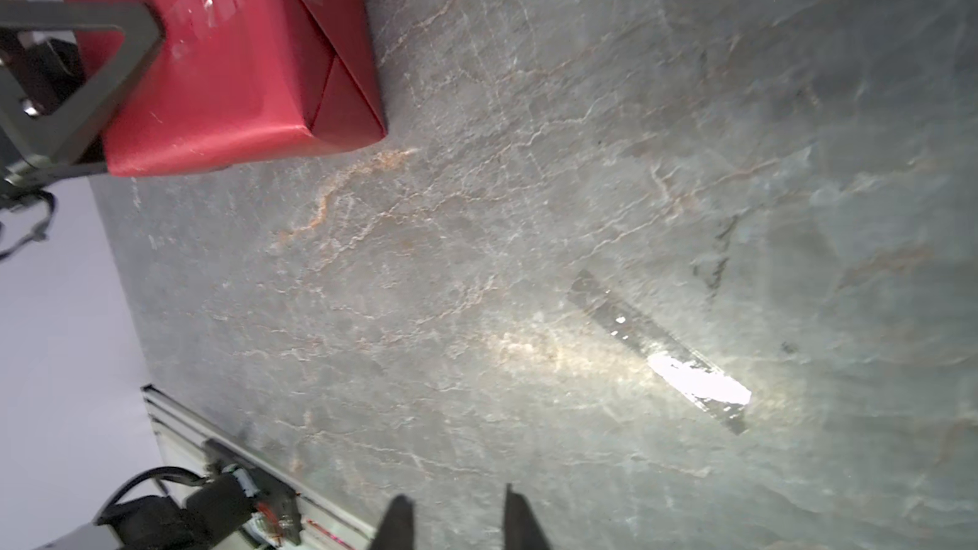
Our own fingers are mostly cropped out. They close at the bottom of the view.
Is the gift box at (x=259, y=85) inside 0.08 meters of the manipulator's finger tips?
(1) No
(2) Yes
-> 1
